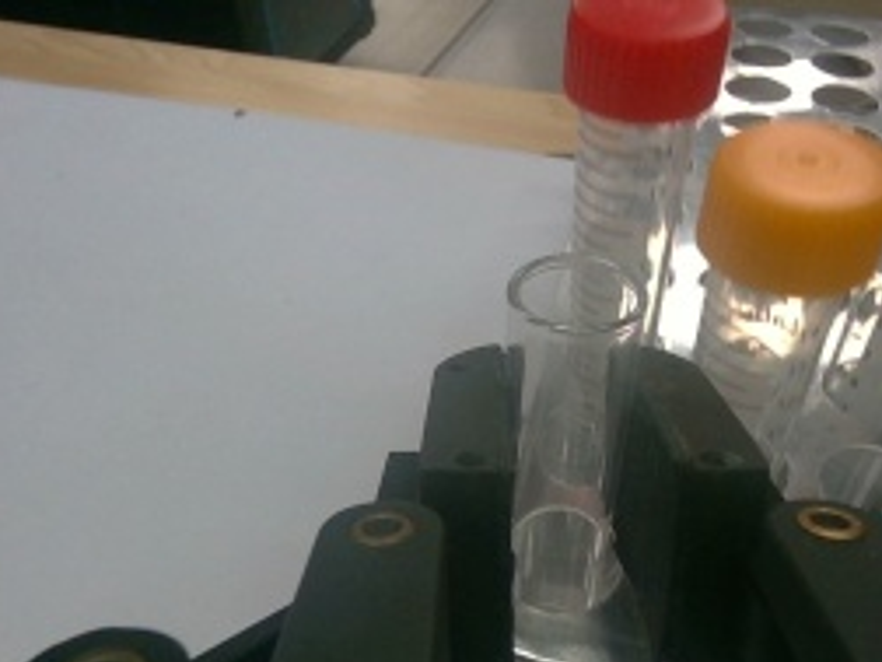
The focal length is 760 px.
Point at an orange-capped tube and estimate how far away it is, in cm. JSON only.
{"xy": [803, 187], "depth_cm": 8.0}
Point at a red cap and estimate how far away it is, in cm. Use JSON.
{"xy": [645, 43], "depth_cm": 9.1}
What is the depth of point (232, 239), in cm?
28.7
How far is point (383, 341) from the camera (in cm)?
25.1
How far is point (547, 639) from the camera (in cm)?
9.1
